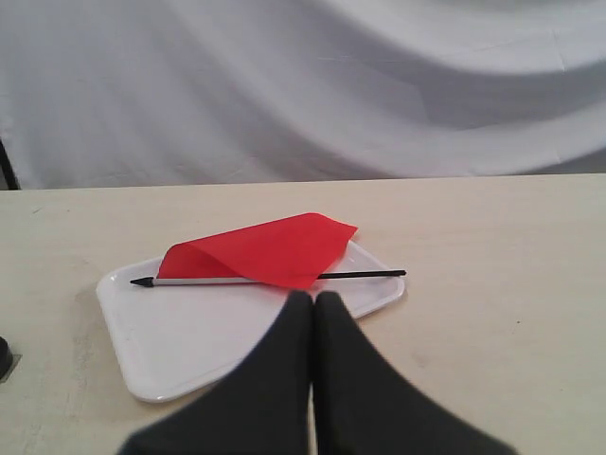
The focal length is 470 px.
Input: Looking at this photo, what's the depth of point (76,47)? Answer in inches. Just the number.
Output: 45.2
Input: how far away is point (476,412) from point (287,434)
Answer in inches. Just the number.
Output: 13.1
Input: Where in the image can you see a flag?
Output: (264,248)
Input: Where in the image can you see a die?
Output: not in frame
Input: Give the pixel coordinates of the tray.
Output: (180,332)
